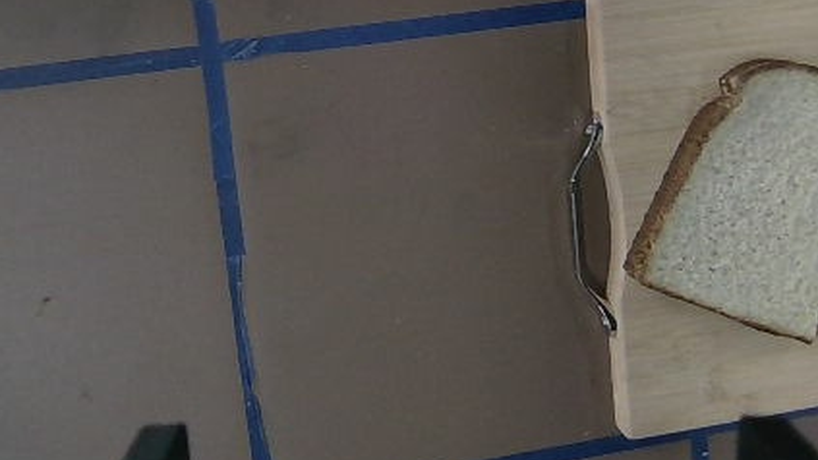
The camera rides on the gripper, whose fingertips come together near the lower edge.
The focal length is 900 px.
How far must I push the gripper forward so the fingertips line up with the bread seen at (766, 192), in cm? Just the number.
29.2
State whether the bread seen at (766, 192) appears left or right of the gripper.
right
